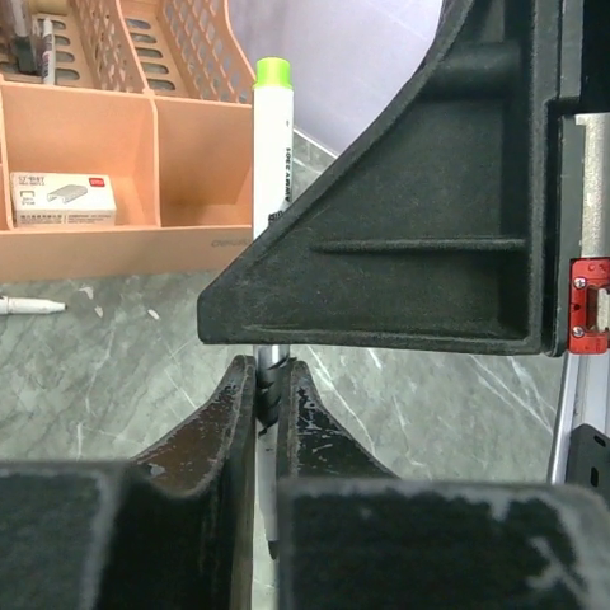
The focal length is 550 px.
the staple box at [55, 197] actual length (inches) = 2.1
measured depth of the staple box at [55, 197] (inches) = 12.2
